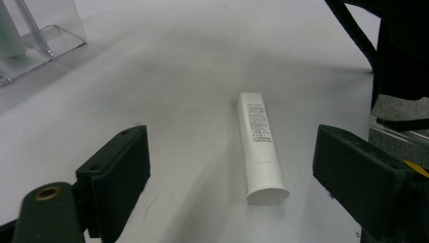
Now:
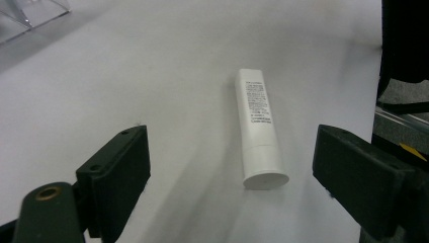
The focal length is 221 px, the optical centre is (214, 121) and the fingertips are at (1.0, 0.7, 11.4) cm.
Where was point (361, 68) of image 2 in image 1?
[354, 90]
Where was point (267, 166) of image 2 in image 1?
[269, 182]
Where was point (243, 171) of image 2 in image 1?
[246, 186]
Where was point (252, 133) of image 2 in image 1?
[254, 151]
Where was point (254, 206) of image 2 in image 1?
[258, 220]
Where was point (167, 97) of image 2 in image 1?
[174, 118]
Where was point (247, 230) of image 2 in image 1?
[251, 242]
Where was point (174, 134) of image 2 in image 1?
[181, 152]
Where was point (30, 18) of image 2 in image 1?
[52, 49]
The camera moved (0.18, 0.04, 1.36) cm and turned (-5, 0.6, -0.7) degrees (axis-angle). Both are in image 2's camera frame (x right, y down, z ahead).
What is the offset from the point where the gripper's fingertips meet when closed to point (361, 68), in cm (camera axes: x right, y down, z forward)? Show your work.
In image 1: (354, 90)
Lens distortion: small
Without the rotation = (354, 90) rotated by (5, -0.6, 0.7) degrees = (353, 72)
Parallax in x = 353 - 361 = -8 px, too small to triangulate
Depth by eye ≈ 22.5 cm
Right of the camera ≈ 15.2 cm
Down from the camera ≈ -5.5 cm
From the fingertips = (right, down, depth) - fingertips = (15.2, -5.5, 22.5) - (1.0, 0.7, 11.4) = (14.2, -6.2, 11.1) cm
Between the fingers? no
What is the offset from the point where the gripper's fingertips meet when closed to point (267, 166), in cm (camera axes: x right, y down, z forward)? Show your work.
In image 1: (269, 182)
Lens distortion: small
Without the rotation = (269, 182) rotated by (5, -0.6, 0.7) degrees = (265, 162)
Parallax in y = 162 - 166 = -4 px, too small to triangulate
Depth by eye ≈ 12.1 cm
Right of the camera = (x - centre x) · depth / focal length = (267 - 214) · 12.1 / 221 = 2.9 cm
Down from the camera = (y - centre y) · depth / focal length = (166 - 121) · 12.1 / 221 = 2.5 cm
From the fingertips = (right, down, depth) - fingertips = (2.9, 2.5, 12.1) - (1.0, 0.7, 11.4) = (1.9, 1.8, 0.7) cm
Between the fingers? no
